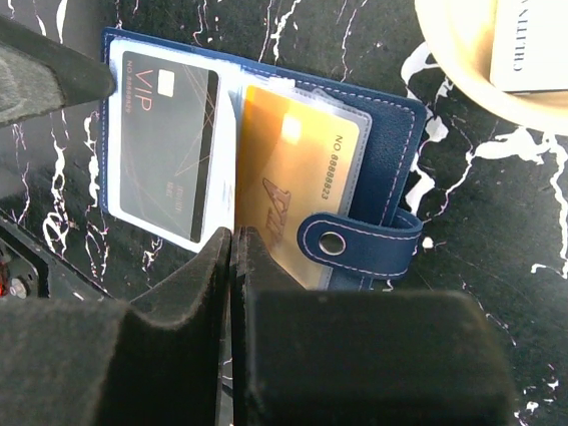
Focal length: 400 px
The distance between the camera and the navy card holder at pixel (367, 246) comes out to 5.5 inches.
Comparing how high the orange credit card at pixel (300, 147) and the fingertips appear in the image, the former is higher.
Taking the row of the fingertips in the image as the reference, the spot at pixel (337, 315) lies below it.
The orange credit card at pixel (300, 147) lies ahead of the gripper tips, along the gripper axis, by 1.0 inches.
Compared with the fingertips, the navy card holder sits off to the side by 1.9 inches right.
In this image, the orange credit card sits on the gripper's right.
